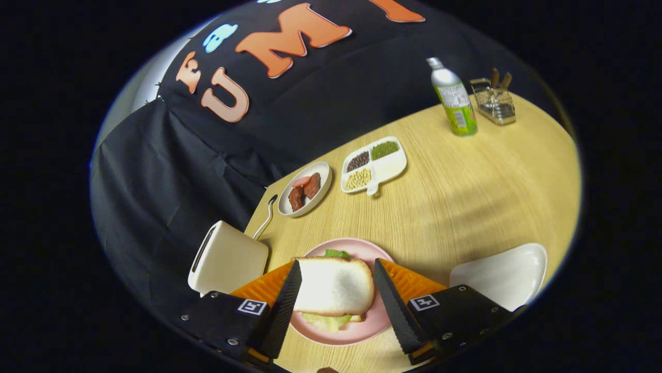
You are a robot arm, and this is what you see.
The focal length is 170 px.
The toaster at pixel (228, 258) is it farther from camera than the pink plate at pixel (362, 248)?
Yep
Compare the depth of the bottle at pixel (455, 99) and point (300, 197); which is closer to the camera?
The bottle at pixel (455, 99)
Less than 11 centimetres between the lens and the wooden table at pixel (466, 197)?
Nope
